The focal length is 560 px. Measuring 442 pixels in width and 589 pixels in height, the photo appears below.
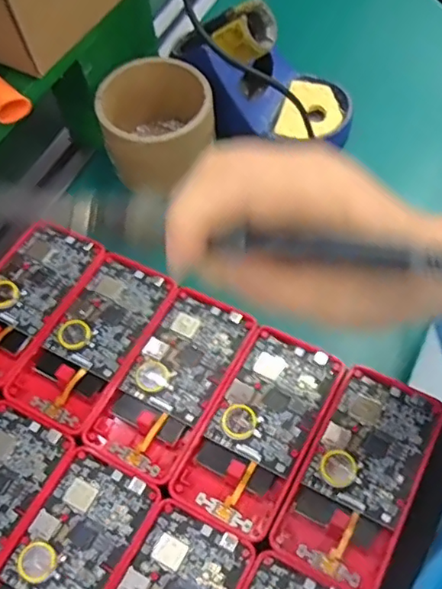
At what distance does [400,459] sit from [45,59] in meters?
0.320

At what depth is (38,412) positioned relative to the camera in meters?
0.346

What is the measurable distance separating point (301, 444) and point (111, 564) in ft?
0.414

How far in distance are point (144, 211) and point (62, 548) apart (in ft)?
0.673

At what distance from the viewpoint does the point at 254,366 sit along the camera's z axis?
35.3 centimetres

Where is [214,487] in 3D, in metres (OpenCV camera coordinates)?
(-0.003, 0.113, 0.320)

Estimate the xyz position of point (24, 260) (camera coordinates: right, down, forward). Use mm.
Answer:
(-140, -24, 404)

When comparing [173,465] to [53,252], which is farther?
[53,252]

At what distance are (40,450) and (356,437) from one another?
191 mm

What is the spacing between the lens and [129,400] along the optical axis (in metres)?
0.347

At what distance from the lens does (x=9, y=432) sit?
0.341 meters

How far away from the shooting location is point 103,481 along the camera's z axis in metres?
0.323

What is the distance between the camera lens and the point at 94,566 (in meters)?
0.301

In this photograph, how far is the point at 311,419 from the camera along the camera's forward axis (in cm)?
33.3

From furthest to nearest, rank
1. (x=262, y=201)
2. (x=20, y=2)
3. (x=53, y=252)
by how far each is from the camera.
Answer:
(x=53, y=252) > (x=20, y=2) > (x=262, y=201)

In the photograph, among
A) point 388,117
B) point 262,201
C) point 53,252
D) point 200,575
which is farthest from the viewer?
point 388,117

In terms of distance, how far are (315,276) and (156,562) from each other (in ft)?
0.622

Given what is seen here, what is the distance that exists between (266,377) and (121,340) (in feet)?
0.323

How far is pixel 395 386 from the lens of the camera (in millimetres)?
341

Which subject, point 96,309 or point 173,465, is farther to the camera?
point 96,309

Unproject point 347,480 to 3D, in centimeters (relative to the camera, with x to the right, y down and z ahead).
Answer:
(7.3, 10.6, 31.3)

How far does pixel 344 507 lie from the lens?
1.003 feet

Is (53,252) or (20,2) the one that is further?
(53,252)
